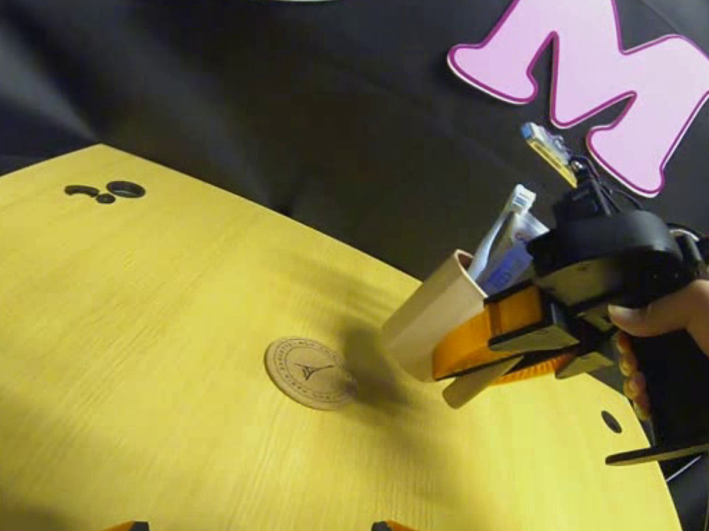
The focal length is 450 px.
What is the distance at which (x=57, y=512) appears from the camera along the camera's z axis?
15.4 centimetres

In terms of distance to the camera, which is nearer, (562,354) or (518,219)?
(562,354)

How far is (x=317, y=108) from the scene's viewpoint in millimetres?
545

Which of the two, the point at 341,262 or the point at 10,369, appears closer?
the point at 10,369

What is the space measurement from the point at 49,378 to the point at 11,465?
77mm

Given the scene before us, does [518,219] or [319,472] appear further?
[518,219]

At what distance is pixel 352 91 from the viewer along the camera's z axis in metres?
0.525

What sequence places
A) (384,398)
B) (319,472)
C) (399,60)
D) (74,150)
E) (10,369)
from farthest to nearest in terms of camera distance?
1. (74,150)
2. (399,60)
3. (384,398)
4. (319,472)
5. (10,369)

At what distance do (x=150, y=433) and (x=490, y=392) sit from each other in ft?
1.297

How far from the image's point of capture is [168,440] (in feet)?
0.777

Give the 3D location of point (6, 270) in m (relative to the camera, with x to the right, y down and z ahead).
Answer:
(-0.281, -0.009, 0.283)

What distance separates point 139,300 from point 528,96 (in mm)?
510

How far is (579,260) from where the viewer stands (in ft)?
0.668

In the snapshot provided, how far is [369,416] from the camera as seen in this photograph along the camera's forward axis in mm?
356

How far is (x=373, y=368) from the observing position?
16.63 inches

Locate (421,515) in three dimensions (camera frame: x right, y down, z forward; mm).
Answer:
(59, 206, 280)

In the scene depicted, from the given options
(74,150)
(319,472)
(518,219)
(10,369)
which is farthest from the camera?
(74,150)

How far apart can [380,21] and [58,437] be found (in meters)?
0.558

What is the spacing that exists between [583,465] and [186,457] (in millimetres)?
478

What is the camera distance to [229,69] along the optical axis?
1.698 feet

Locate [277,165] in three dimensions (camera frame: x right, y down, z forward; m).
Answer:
(-0.102, -0.162, 0.605)

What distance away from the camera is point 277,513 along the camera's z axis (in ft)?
0.747

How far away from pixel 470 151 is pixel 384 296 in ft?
0.807
